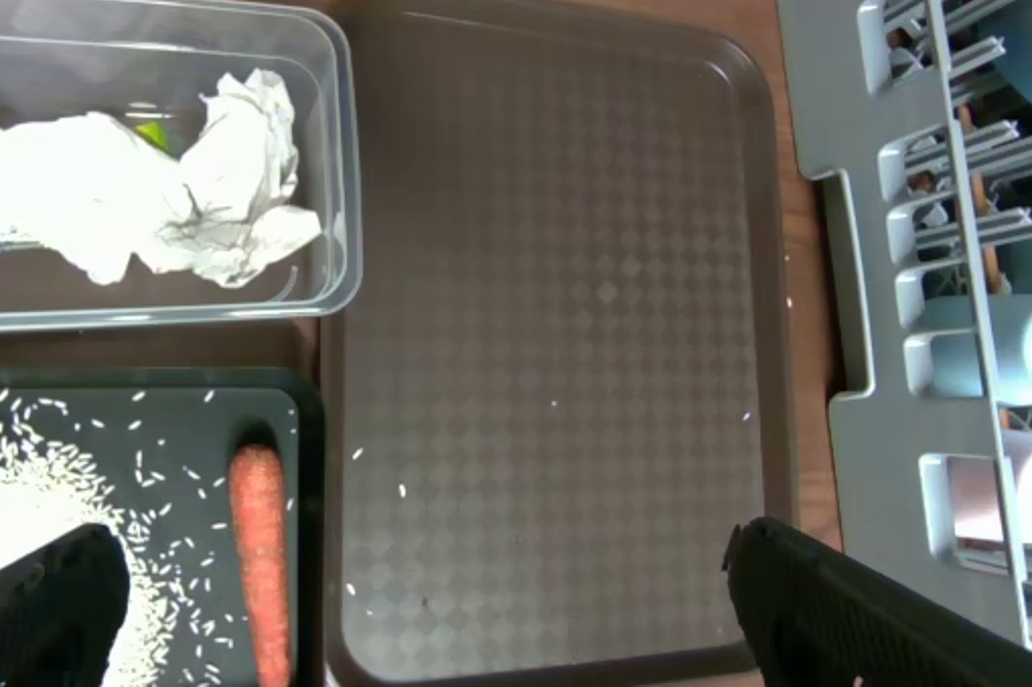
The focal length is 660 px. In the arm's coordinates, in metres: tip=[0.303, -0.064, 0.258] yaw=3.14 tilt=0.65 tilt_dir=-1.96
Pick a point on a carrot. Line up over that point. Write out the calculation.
Carrot: pixel (258, 467)
Where the gripper would land: (278, 453)
Offset right in the image ≈ -0.011 m
Offset up in the image ≈ -0.006 m
Image right, in the arm's axes = (cos(yaw), sin(yaw)) = (cos(3.14), sin(3.14)) = (-1.000, 0.002)
Image up, in the arm's axes = (-sin(yaw), cos(yaw)) = (-0.002, -1.000)
Move = offset right × image right + offset up × image up = -0.011 × (-1.000, 0.002) + (-0.006) × (-0.002, -1.000) = (0.011, 0.006) m
Target = tip + move = (0.303, -0.064) + (0.011, 0.006) = (0.314, -0.058) m
Distance to move = √(0.011² + 0.006²) = 0.013 m
Lined up before the move (within 0.02 m)? 0.013 < 0.02, so yes
